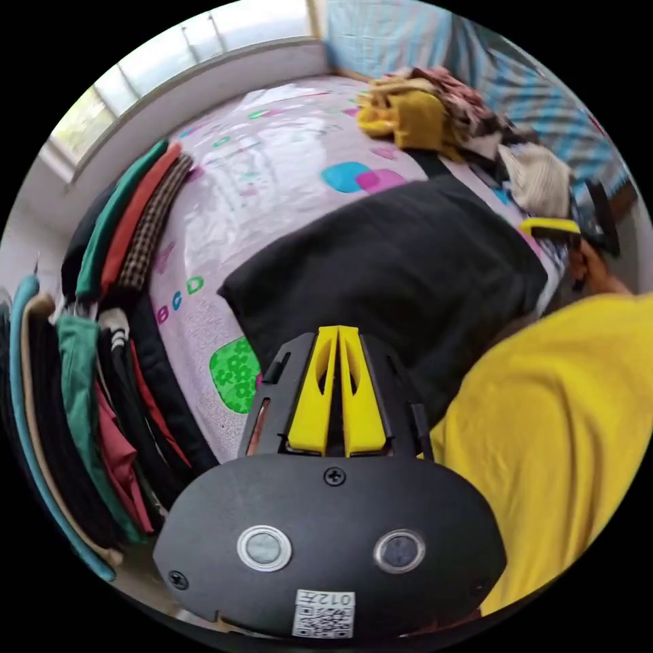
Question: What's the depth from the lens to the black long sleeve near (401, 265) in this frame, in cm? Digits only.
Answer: 23.1

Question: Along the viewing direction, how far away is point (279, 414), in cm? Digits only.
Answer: 7.0

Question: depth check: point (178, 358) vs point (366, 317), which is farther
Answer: point (178, 358)

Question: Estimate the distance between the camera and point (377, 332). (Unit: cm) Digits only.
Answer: 21.9

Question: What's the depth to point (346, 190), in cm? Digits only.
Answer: 34.5

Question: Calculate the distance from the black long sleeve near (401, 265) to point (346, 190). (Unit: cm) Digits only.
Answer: 25.2

